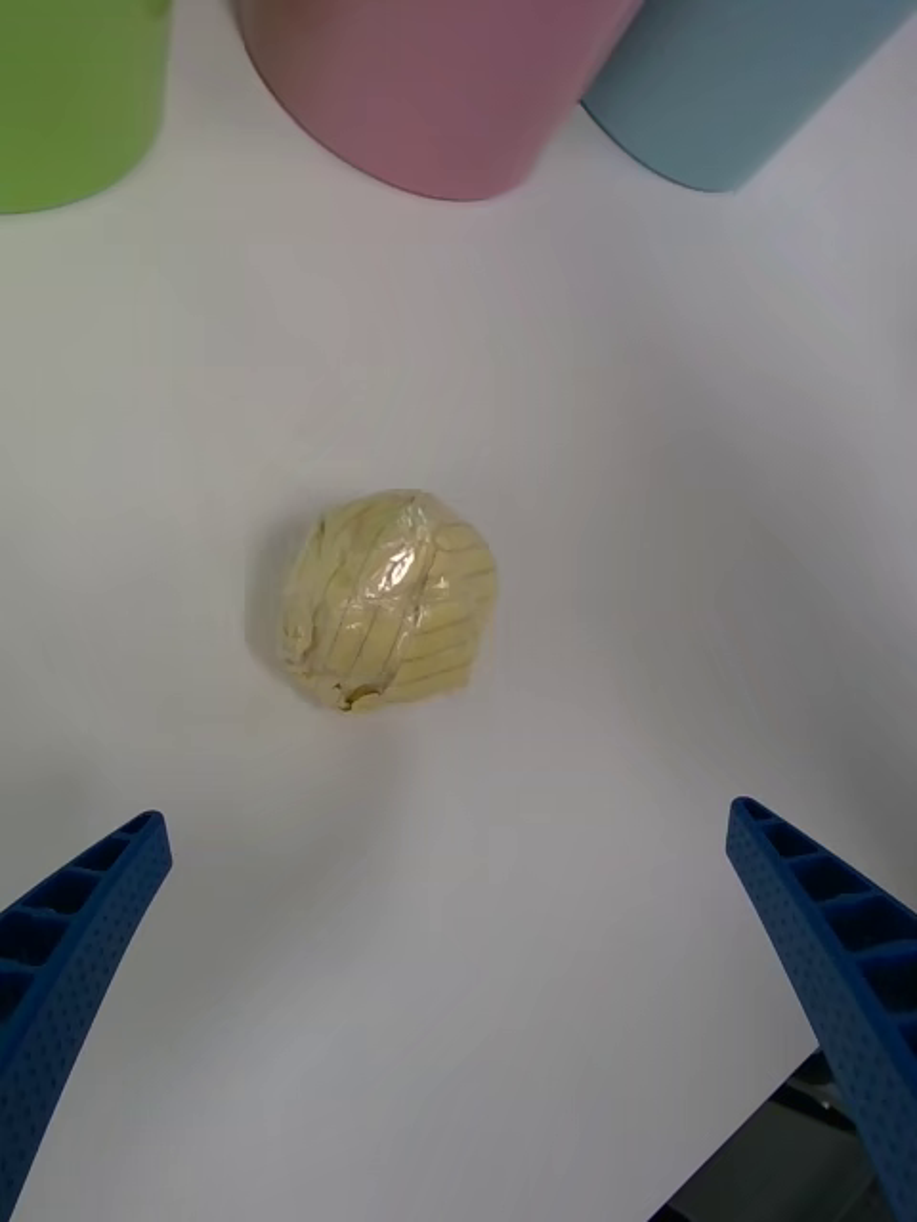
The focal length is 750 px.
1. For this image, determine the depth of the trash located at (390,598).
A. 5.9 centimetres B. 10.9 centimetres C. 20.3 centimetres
C
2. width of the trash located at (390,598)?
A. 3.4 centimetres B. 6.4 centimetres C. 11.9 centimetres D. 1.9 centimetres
B
